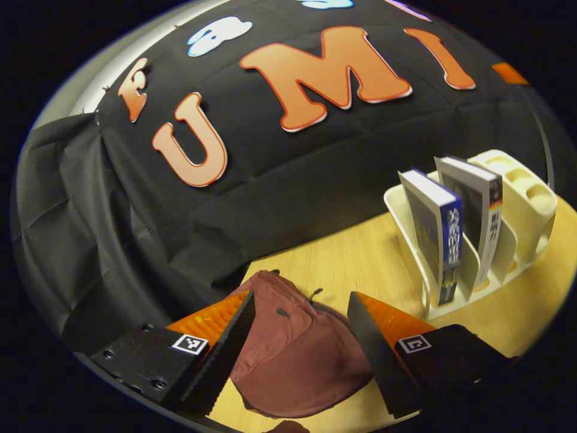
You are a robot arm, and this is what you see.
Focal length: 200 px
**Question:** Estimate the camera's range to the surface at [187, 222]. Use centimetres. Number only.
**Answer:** 64.8

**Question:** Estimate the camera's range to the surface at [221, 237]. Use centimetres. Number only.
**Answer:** 67.3

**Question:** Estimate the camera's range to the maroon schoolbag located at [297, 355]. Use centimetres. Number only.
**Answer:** 23.8

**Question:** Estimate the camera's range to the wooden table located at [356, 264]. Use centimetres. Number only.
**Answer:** 45.8

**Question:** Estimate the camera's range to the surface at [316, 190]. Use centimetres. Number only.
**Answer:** 56.2

